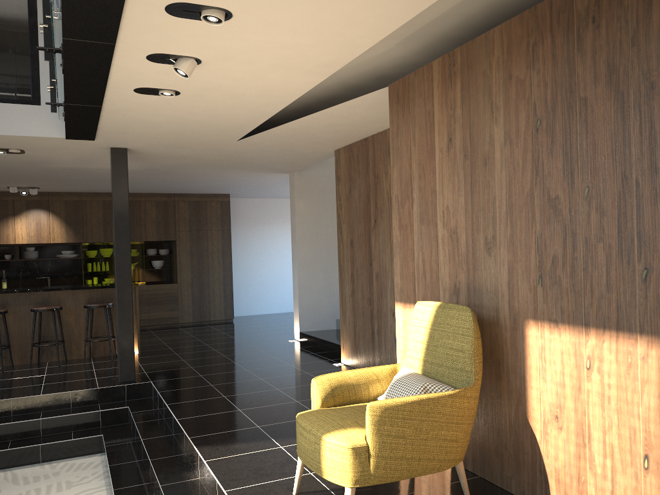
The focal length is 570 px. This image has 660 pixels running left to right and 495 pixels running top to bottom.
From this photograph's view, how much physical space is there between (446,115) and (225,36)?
58.1 inches

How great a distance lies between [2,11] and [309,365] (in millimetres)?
25828

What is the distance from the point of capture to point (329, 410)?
3.29 meters

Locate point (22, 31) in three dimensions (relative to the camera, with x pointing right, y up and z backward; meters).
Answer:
(-13.67, 9.92, -25.38)

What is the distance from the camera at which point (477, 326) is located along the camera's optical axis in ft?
10.6

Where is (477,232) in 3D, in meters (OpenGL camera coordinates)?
(0.90, 0.14, -3.49)

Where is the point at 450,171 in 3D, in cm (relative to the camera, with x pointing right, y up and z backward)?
(79, 55, -371)

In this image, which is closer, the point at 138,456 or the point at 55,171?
the point at 138,456

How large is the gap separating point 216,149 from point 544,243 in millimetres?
4785

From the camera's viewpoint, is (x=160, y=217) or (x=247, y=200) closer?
(x=160, y=217)

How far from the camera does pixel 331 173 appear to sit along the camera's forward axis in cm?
924

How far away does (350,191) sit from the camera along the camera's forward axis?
6.82 m

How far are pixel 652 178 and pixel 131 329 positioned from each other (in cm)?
567

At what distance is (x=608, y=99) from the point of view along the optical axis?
262cm

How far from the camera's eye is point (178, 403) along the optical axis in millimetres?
5560

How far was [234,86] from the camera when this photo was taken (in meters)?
4.30

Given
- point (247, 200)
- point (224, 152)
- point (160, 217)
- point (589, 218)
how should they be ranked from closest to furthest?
1. point (589, 218)
2. point (224, 152)
3. point (160, 217)
4. point (247, 200)

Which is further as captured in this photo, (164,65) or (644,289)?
(164,65)

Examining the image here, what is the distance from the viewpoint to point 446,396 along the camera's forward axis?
9.82 ft

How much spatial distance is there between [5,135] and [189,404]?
10.7 feet

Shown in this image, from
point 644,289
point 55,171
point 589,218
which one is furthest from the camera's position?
point 55,171

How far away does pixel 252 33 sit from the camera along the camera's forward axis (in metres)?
3.28

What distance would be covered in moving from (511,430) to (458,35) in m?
2.82
